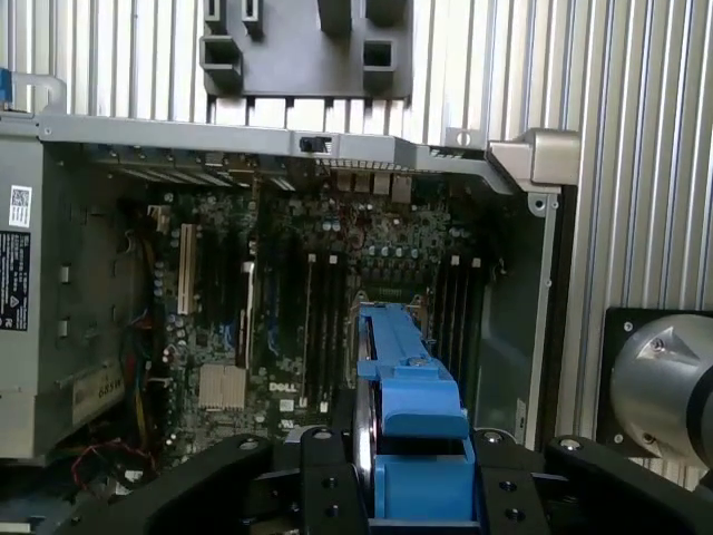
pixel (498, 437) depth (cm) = 11
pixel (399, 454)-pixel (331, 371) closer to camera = pixel (399, 454)
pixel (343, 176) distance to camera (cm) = 41
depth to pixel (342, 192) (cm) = 43
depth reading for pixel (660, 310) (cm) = 46
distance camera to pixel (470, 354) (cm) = 44
